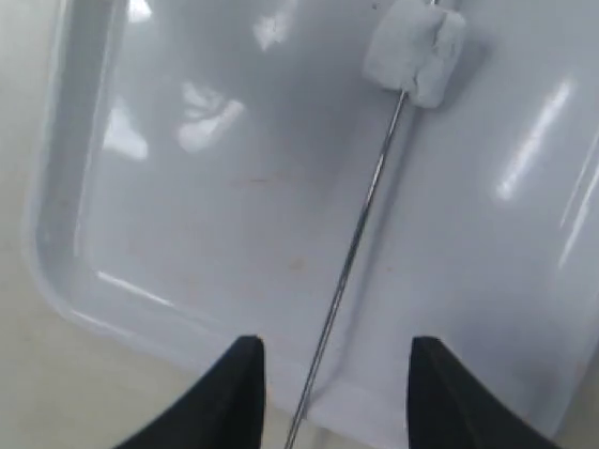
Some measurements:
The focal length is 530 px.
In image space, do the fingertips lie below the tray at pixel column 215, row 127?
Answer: yes
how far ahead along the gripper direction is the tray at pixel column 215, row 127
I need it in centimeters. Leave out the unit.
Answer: 8.2
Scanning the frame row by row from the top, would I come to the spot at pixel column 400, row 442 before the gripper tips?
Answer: no
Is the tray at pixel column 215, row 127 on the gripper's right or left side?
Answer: left
